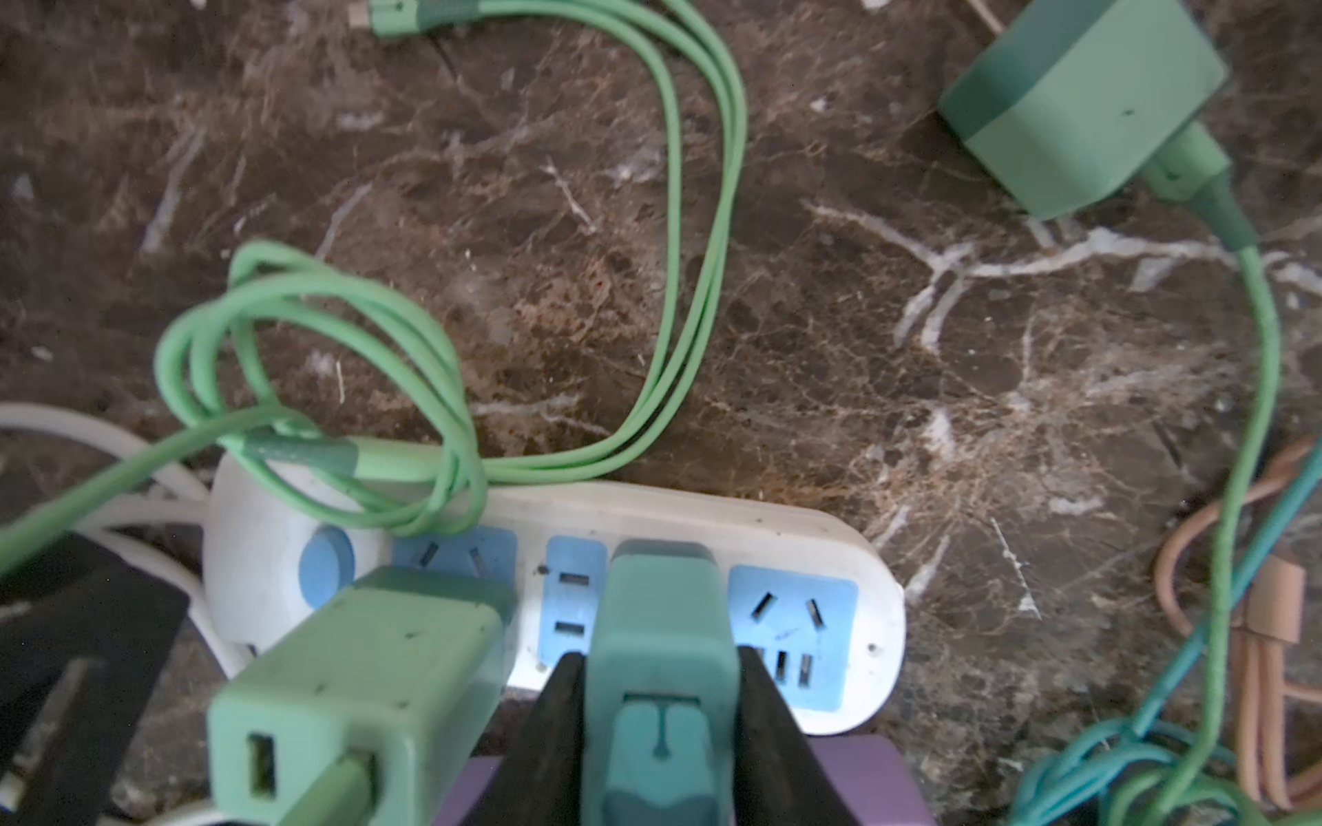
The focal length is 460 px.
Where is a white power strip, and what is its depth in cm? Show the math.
Position in the image: (787, 528)
Edge pixels: (205, 532), (905, 636)
Size in pixels = sqrt((905 - 205)^2 + (636 - 532)^2) = 708 px
Physical size: about 18.8 cm
Depth = focal length * physical size / size in pixels = 460 * 18.8 / 708 = 12.2 cm
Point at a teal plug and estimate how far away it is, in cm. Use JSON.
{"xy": [662, 623], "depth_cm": 8.0}
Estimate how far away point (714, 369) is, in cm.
14.6
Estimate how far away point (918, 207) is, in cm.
13.9
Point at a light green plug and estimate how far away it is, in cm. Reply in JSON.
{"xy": [372, 664], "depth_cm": 8.7}
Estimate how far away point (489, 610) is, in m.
0.107
